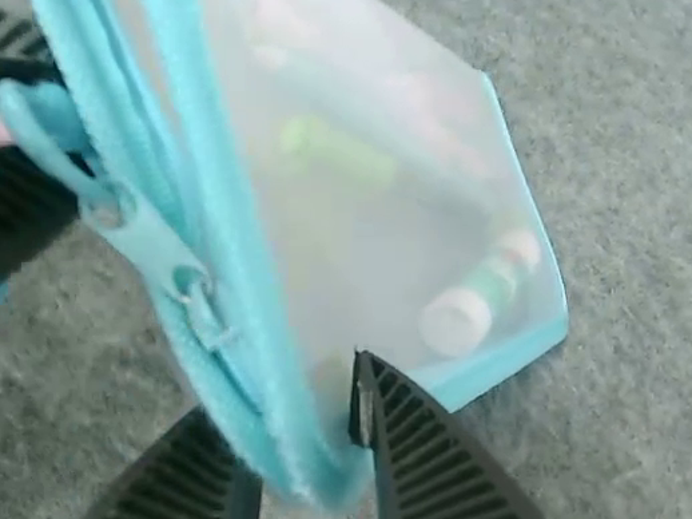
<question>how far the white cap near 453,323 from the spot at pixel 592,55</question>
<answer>17.9 cm</answer>
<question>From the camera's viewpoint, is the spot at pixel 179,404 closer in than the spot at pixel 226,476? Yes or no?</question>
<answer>no</answer>
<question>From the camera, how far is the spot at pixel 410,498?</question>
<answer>9.1 cm</answer>
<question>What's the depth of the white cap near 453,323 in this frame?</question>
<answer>23.2 cm</answer>
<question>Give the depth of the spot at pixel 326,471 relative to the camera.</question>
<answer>11.6 cm</answer>
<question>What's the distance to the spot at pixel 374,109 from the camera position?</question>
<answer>25.5 cm</answer>
